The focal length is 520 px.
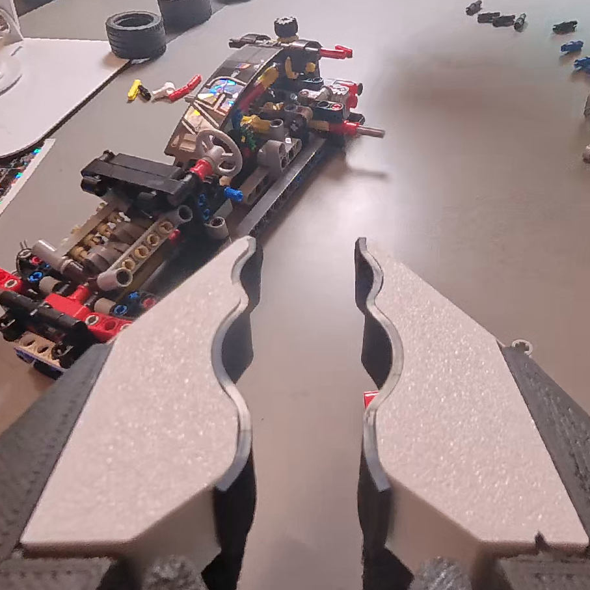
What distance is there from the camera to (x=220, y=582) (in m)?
0.16

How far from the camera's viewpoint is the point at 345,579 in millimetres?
158

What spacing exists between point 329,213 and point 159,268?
90 millimetres

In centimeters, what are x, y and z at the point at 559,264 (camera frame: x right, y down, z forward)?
(11.7, -1.4, 22.6)

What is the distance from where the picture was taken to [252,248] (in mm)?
128

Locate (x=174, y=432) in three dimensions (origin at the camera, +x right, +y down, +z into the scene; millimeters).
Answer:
(-18, 20, 78)

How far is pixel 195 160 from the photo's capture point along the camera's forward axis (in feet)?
0.81

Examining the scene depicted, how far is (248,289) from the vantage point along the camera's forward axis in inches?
5.04

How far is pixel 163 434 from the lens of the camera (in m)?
0.08

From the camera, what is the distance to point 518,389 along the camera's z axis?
0.09 metres

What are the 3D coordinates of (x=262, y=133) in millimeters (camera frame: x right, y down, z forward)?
(-16, -88, 283)

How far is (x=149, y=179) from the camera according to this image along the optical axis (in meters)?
0.22

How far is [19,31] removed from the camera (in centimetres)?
45.1
